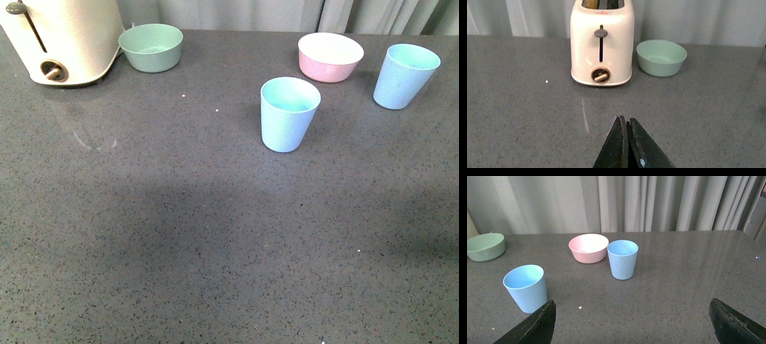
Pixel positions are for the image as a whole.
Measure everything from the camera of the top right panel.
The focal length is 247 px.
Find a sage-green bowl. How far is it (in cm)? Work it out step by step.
Location: (661, 56)
Edges: (637, 58), (685, 58)
Size in pixels = 685 − 637 = 48 px
True size ≈ 11.5 cm
Distance from the camera = focal length × true size ÷ size in pixels = 247 × 11.5 ÷ 48 = 59.2 cm
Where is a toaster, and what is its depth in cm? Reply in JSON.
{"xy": [602, 40], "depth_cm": 45.8}
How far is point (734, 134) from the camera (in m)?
0.427
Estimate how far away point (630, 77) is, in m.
0.539
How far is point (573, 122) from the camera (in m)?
0.446
